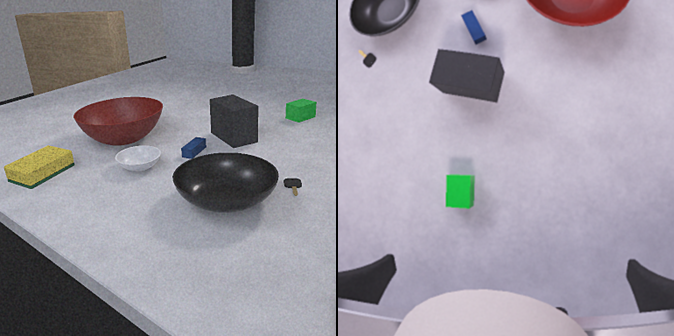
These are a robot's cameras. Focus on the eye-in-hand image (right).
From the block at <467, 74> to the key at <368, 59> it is 23.9 centimeters.
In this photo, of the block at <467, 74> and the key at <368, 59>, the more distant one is the key.
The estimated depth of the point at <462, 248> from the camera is 50.3 centimeters.
